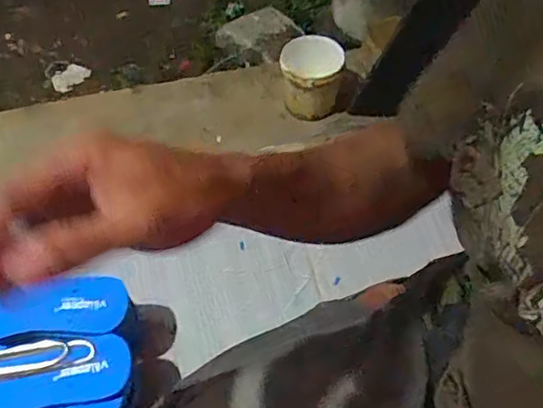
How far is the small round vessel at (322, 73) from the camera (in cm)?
111.5
